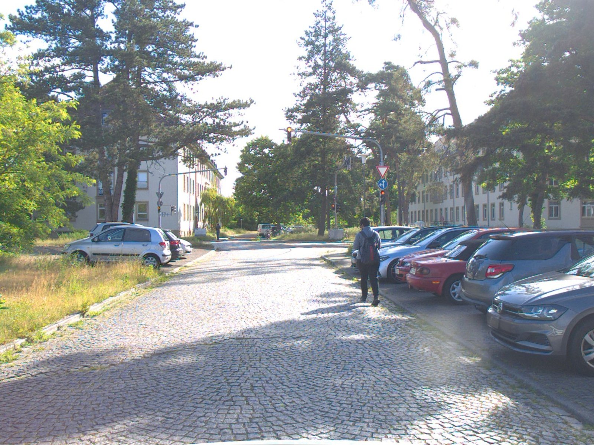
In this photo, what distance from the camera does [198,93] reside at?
44.2m

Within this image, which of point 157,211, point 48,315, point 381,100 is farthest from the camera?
point 157,211

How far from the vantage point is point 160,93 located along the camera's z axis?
44.1 meters

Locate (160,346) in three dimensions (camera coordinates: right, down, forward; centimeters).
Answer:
(-175, 153, 766)

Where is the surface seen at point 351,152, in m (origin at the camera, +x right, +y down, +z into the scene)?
(5.69, -6.95, 62.75)

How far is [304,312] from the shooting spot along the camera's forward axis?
10.7 m

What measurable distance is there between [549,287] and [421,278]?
536 cm

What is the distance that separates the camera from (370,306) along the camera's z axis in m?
11.7

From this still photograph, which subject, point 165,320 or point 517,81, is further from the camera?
point 517,81

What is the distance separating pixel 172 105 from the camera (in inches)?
1555

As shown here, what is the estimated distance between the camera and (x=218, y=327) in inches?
357

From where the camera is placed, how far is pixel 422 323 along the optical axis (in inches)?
393

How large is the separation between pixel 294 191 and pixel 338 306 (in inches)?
2018

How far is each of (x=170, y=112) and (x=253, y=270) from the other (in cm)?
2552

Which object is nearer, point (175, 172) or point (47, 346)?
point (47, 346)

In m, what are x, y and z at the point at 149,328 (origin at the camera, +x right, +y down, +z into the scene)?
(-2.25, 1.53, 9.05)

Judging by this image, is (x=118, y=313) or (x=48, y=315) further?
(x=118, y=313)

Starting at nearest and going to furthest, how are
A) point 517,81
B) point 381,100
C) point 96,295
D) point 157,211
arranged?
point 96,295 → point 517,81 → point 381,100 → point 157,211

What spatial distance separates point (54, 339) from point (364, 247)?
6.37m

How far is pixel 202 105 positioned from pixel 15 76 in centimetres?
2611

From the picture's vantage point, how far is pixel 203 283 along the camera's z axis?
16239 mm

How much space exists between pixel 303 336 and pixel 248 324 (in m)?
1.17

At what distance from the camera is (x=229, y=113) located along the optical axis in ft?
142
